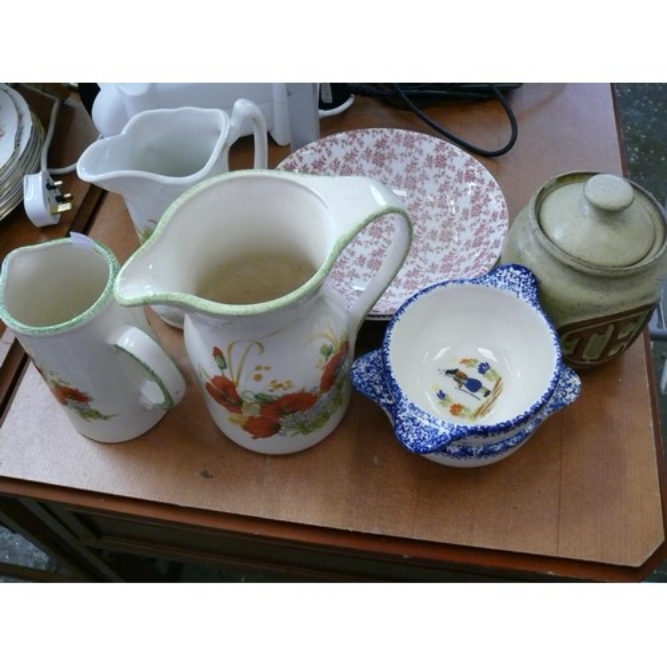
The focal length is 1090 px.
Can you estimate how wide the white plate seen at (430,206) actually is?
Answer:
Roughly 7.7 inches.
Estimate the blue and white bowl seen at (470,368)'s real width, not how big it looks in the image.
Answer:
Roughly 5.8 inches.
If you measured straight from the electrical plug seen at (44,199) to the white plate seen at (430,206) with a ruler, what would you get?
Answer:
Roughly 13.9 inches.
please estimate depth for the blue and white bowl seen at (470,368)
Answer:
Roughly 35.3 inches.
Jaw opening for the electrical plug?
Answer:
Roughly 1.9 inches.
